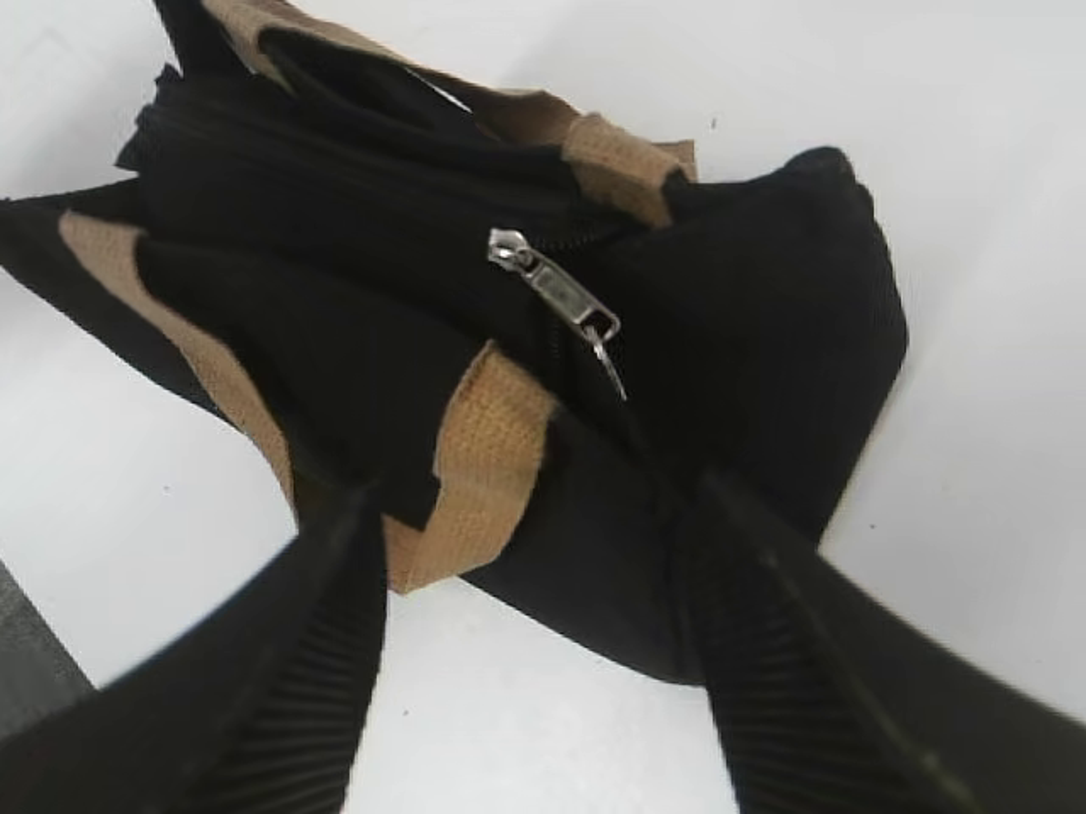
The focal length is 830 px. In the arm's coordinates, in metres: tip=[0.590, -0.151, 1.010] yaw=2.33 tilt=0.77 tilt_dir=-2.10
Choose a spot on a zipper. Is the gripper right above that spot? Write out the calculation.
Zipper: at (567, 297)
Where the gripper would land: (639, 589)
Error right in the picture ≈ -0.006 m
Error up in the picture ≈ 0.061 m
Picture right, in the arm's axes = (cos(yaw), sin(yaw)) = (cos(2.33), sin(2.33)) = (-0.688, 0.725)
Picture up, in the arm's axes = (-sin(yaw), cos(yaw)) = (-0.725, -0.688)
Move = error right × picture right + error up × picture up = -0.006 × (-0.688, 0.725) + 0.061 × (-0.725, -0.688) = (-0.040, -0.046) m
Target = tip + move = (0.590, -0.151) + (-0.040, -0.046) = (0.550, -0.197) m
Length of the move = √((-0.040)² + (-0.046)²) = 0.061 m
Lined up (within 0.02 m)? 0.061 ≥ 0.02, so no
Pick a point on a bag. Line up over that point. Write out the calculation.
Bag: at (567, 373)
Where the gripper would land: (639, 589)
Error right in the picture ≈ -0.009 m
Error up in the picture ≈ 0.047 m
Picture right, in the arm's axes = (cos(yaw), sin(yaw)) = (cos(2.33), sin(2.33)) = (-0.688, 0.725)
Picture up, in the arm's axes = (-sin(yaw), cos(yaw)) = (-0.725, -0.688)
Move = error right × picture right + error up × picture up = -0.009 × (-0.688, 0.725) + 0.047 × (-0.725, -0.688) = (-0.028, -0.039) m
Target = tip + move = (0.590, -0.151) + (-0.028, -0.039) = (0.562, -0.190) m
Length of the move = √((-0.028)² + (-0.039)²) = 0.048 m
Lined up before moving (within 0.02 m)? 0.048 ≥ 0.02, so no
